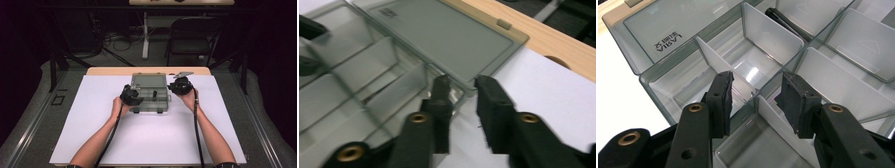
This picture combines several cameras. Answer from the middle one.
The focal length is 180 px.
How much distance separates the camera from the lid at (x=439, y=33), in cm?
about 24.4 cm

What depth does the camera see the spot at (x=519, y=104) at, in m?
about 0.193 m

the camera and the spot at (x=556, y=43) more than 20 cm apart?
yes

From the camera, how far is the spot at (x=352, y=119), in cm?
about 13.6 cm

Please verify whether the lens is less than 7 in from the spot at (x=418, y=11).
no

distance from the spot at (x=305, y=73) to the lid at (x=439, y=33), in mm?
about 154 mm

